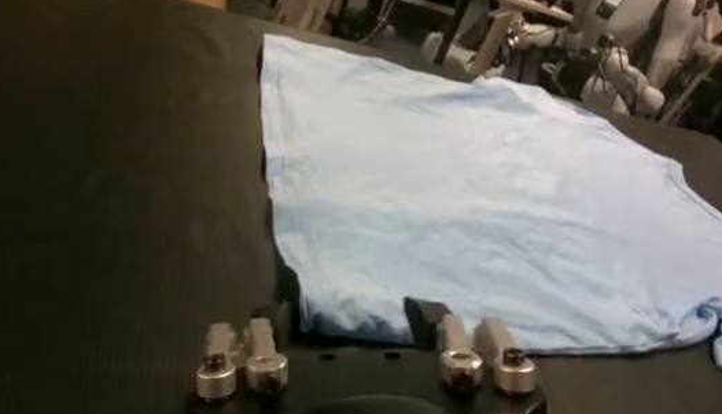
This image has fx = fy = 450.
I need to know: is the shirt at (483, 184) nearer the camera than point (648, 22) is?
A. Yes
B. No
A.

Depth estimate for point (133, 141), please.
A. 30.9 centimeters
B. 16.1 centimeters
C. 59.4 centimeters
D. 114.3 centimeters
A.

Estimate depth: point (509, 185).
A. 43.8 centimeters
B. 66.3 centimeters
A.

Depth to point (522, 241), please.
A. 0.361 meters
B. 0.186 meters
A.

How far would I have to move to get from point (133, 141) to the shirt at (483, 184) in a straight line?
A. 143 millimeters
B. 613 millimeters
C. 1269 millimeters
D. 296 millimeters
D.

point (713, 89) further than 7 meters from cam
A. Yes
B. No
B.

